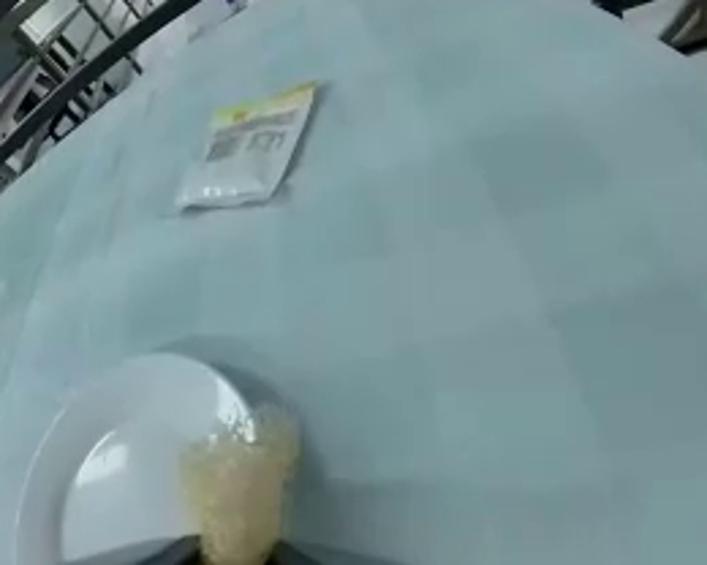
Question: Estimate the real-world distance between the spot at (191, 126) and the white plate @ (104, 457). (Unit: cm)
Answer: Somewhere around 27.6 centimeters.

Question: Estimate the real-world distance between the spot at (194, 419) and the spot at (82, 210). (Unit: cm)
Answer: Somewhere around 27.9 centimeters.

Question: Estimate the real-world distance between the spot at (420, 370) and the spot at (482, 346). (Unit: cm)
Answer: Somewhere around 2.4 centimeters.

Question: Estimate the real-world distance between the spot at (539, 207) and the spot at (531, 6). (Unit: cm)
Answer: Somewhere around 18.4 centimeters.

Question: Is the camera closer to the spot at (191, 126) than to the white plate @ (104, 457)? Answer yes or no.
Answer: No.

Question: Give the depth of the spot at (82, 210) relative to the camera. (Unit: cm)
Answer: Somewhere near 32.7 centimeters.

